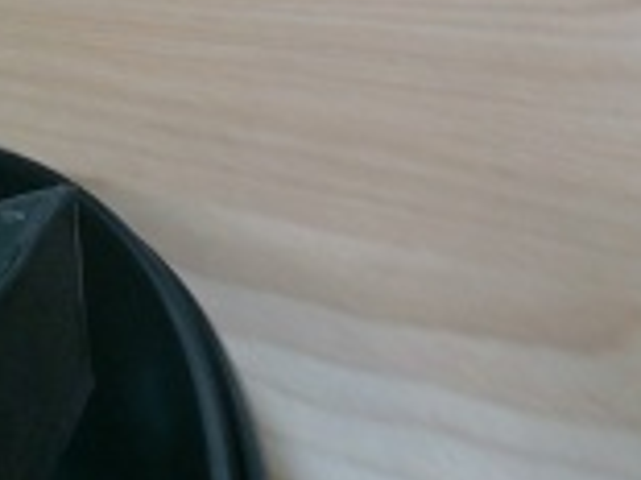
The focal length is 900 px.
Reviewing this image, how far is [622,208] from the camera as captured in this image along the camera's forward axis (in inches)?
7.51

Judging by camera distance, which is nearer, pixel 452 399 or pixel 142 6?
pixel 452 399

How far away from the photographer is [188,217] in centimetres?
21.6

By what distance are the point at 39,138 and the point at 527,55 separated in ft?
0.43

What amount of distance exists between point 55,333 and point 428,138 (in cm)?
13.9

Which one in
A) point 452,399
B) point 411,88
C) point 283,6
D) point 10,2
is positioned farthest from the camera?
point 10,2

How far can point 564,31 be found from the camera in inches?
8.91

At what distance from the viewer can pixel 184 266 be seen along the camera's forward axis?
0.21 metres

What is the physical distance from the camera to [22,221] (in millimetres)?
89

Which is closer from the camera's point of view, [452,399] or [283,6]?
[452,399]

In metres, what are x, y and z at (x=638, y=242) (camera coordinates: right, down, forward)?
(0.065, 0.000, 0.185)

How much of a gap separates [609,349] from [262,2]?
14.4 cm

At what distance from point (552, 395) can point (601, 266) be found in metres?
0.03

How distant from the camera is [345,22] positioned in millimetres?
246

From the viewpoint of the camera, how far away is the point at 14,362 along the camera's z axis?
8.0cm

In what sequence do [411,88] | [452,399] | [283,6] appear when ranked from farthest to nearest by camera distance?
[283,6], [411,88], [452,399]

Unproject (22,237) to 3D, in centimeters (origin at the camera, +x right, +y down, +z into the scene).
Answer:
(-2.8, 0.0, 8.5)

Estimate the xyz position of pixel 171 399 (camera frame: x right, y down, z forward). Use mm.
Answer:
(-26, 27, 157)

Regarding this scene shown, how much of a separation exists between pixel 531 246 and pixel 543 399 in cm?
3.5

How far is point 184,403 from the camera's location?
0.506 ft

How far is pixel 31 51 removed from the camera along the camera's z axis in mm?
269

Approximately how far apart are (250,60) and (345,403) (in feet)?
0.36
